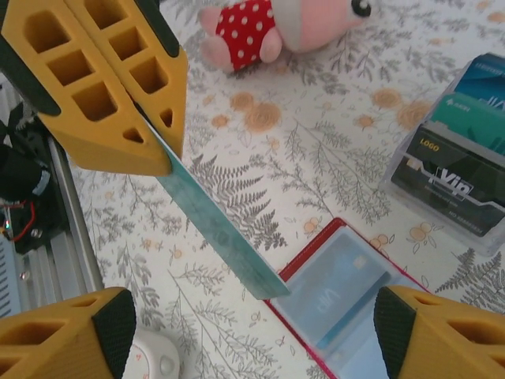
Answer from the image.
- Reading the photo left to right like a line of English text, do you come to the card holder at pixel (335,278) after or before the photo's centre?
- After.
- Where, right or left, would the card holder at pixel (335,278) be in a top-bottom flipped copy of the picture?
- Right.
